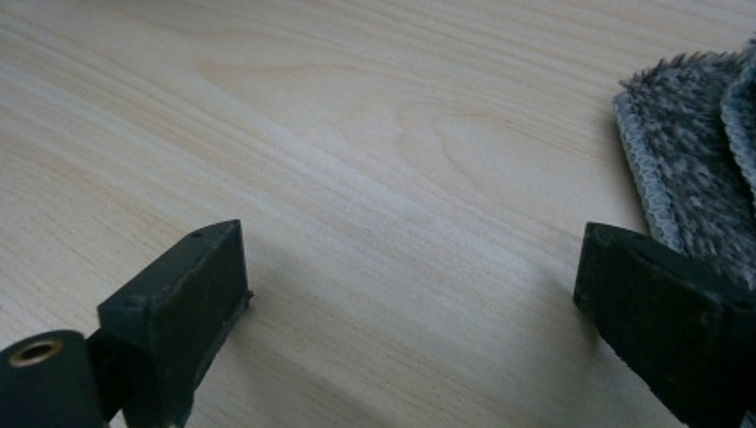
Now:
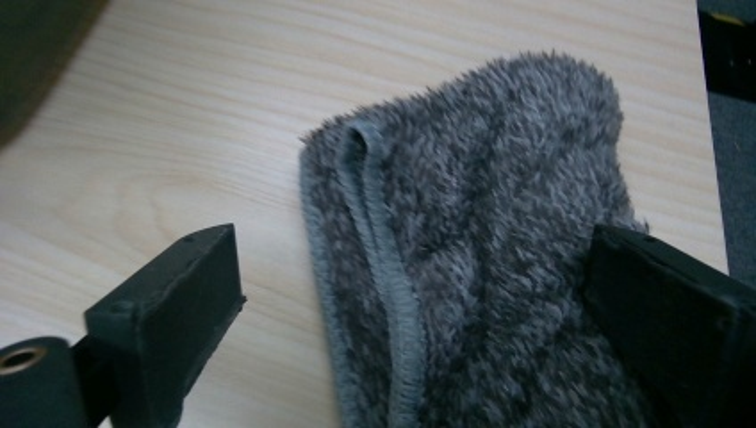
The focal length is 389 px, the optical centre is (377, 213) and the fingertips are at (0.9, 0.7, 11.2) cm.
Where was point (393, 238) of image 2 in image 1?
out of view
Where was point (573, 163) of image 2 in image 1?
out of view
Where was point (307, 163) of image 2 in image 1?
[632, 107]
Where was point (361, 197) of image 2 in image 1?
[748, 141]
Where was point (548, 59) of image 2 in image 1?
out of view
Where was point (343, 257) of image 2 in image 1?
[704, 217]
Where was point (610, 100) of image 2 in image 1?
out of view
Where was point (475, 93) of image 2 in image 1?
out of view
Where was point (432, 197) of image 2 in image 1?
out of view
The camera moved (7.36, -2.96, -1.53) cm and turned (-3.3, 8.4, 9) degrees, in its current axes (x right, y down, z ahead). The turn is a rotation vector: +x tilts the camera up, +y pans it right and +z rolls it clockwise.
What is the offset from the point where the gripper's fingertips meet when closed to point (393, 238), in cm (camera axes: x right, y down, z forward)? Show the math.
In image 1: out of view, so can't triangulate
Depth ≈ 10.7 cm
Right of the camera = (x - centre x) × depth / focal length = (393 - 377) × 10.7 / 389 = 0.4 cm
Down from the camera = (y - centre y) × depth / focal length = (238 - 213) × 10.7 / 389 = 0.7 cm
From the fingertips = (right, down, depth) - fingertips = (0.4, 0.7, 10.7) - (0.9, 0.7, 11.2) = (-0.5, 0.0, -0.5) cm
Is that point where the fingertips would close? yes
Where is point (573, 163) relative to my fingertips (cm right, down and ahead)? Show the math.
In image 1: out of view, so can't triangulate
Depth ≈ 11.2 cm
Right of the camera = (x - centre x) × depth / focal length = (573 - 377) × 11.2 / 389 = 5.6 cm
Down from the camera = (y - centre y) × depth / focal length = (163 - 213) × 11.2 / 389 = -1.4 cm
From the fingertips = (right, down, depth) - fingertips = (5.6, -1.4, 11.2) - (0.9, 0.7, 11.2) = (4.7, -2.1, 0.0) cm
Is that point where the fingertips would close? no
